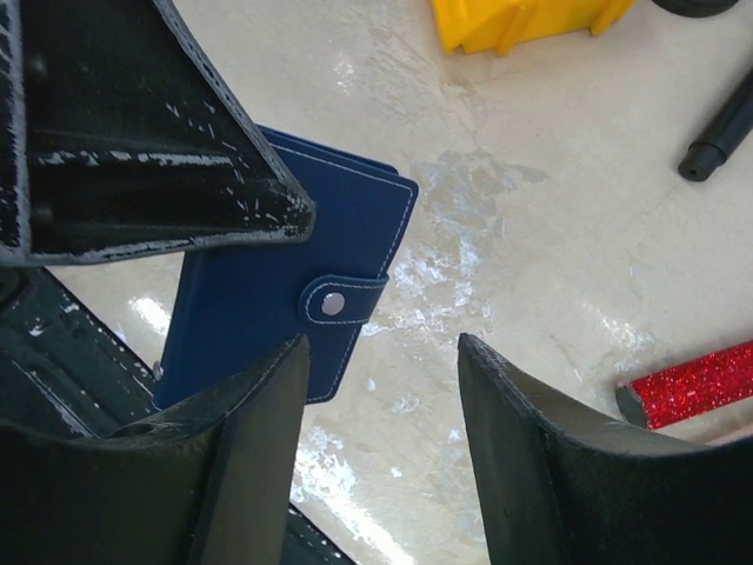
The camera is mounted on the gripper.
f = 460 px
[request] How far should you strafe to line up with the red glitter microphone at 686,391, in cm?
[reply] 22.6 centimeters to the right
[request] Depth estimate for the red glitter microphone at 686,391, please. Report lengths in cm.
[reply] 34.3 centimeters
